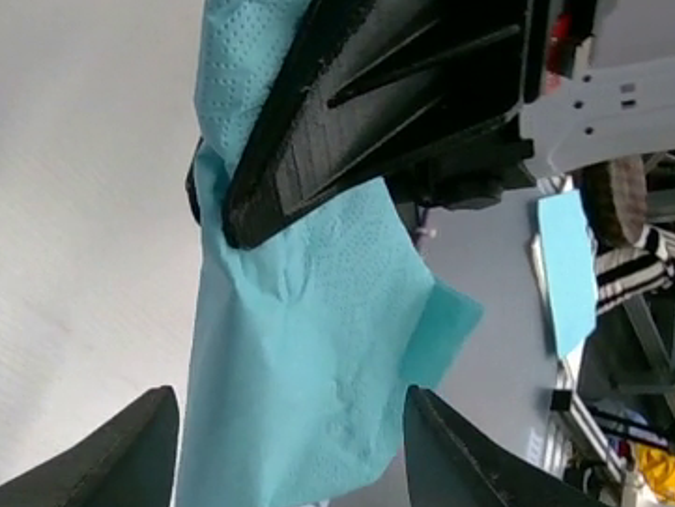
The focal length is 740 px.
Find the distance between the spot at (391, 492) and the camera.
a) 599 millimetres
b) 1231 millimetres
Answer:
a
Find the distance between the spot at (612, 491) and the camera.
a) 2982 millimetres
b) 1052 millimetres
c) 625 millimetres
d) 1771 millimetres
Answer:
b
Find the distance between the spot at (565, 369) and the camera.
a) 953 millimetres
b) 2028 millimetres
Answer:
a
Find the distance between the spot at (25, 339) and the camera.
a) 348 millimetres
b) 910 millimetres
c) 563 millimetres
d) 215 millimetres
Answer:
a
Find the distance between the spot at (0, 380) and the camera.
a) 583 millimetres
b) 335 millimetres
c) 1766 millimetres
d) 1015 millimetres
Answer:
b
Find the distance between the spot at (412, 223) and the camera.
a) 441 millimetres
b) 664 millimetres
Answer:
b
